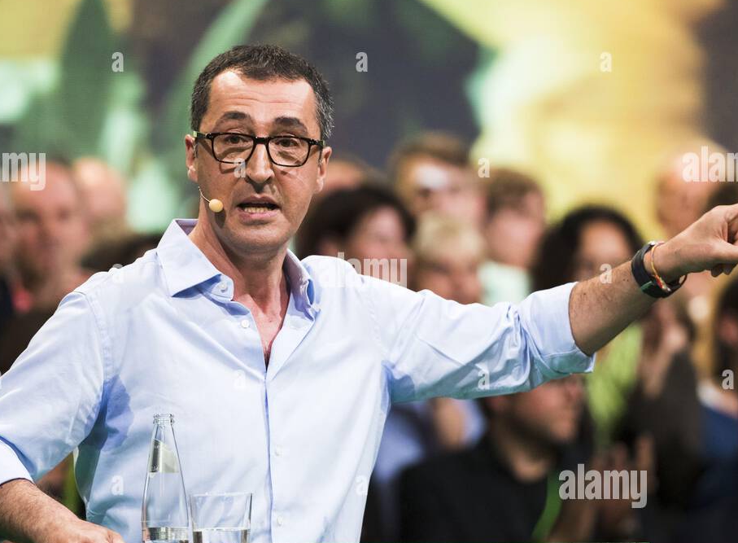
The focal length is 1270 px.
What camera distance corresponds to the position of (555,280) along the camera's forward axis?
5.17 m

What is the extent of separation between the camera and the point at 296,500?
234 cm

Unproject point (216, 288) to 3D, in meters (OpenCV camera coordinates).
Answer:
(-0.30, 0.03, 2.46)

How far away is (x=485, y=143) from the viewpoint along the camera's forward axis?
5.29 metres

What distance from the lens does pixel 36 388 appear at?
7.42 ft

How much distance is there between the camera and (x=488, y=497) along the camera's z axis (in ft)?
15.9

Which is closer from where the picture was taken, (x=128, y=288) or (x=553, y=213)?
(x=128, y=288)

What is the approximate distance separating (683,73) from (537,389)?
1.53m

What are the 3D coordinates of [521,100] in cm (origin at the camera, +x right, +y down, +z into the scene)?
(64, -71, 531)

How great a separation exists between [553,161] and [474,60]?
534mm

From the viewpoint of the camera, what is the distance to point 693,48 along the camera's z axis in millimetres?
5435

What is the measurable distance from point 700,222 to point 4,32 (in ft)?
12.3

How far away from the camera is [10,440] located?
87.6 inches

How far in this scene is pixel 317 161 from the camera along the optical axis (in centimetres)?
258

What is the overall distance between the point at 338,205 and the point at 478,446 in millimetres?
1100

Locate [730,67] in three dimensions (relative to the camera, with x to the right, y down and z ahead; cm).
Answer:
(153, -86, 542)

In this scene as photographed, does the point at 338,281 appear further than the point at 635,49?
No

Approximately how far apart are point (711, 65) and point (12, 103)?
2925 mm

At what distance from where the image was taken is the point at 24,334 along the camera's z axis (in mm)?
5039

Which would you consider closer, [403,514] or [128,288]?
[128,288]

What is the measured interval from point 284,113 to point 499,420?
9.08 ft
